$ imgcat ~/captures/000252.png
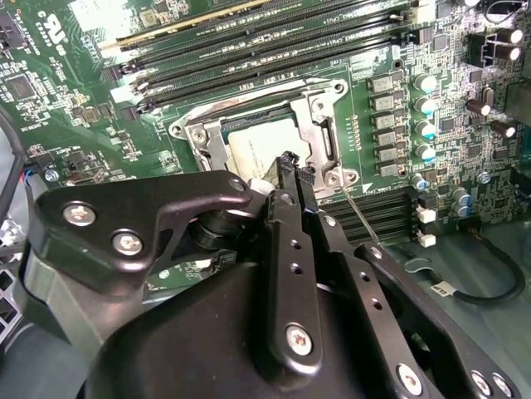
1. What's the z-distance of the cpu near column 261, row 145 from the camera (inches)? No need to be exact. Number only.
7
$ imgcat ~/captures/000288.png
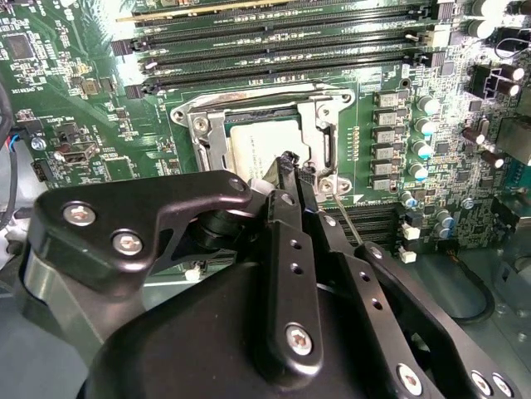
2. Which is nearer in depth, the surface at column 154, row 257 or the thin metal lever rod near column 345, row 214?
surface at column 154, row 257
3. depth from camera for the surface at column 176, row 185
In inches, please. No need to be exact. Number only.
4
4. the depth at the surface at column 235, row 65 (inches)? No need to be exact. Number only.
7
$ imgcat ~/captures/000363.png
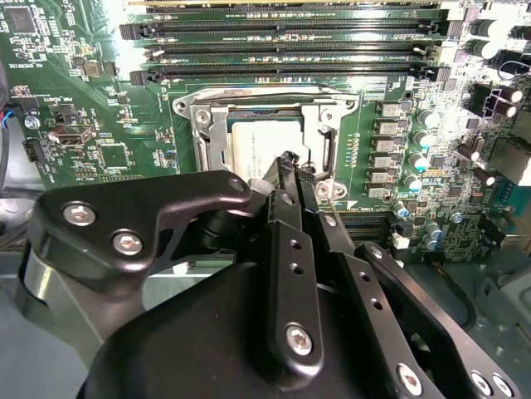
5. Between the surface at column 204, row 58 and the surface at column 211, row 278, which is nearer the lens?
surface at column 211, row 278
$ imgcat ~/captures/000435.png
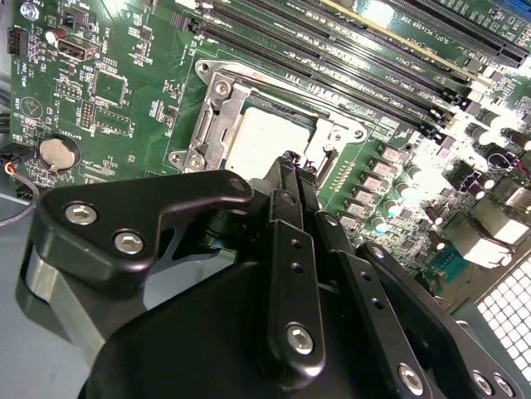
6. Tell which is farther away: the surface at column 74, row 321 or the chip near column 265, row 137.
chip near column 265, row 137
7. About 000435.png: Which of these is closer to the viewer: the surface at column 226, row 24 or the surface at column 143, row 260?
surface at column 143, row 260
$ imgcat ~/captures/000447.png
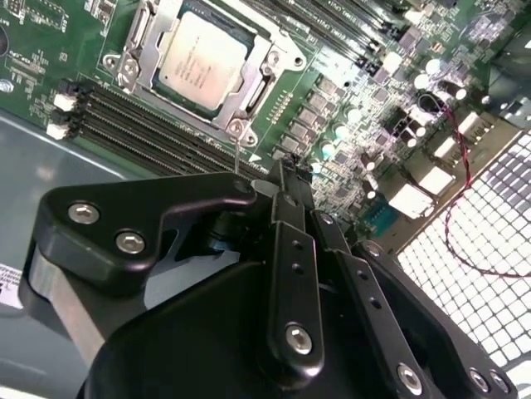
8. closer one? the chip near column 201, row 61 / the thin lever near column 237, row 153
chip
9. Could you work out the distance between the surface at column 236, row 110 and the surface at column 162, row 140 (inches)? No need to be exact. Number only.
2
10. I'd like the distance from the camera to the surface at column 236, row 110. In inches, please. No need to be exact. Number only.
8
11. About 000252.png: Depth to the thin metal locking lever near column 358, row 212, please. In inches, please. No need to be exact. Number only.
7
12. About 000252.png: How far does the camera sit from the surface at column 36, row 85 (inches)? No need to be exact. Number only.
7
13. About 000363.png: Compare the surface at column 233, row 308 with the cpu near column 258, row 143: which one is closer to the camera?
surface at column 233, row 308
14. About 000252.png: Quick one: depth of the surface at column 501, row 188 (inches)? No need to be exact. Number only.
8
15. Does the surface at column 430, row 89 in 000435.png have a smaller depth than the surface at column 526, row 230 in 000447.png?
no
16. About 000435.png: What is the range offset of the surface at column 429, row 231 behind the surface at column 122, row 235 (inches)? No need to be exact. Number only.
6
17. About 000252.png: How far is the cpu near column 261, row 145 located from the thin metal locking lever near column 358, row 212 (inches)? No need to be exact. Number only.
3
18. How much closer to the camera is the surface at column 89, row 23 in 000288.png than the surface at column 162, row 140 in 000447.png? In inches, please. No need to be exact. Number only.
2
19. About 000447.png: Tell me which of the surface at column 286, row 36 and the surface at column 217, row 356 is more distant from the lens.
surface at column 286, row 36
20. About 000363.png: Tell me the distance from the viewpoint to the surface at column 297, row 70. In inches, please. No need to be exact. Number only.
7
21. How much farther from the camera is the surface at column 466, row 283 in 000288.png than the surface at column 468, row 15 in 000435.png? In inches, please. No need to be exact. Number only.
2
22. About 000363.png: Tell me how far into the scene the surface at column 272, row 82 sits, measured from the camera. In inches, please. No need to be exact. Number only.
7
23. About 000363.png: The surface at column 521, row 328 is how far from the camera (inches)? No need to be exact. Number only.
7
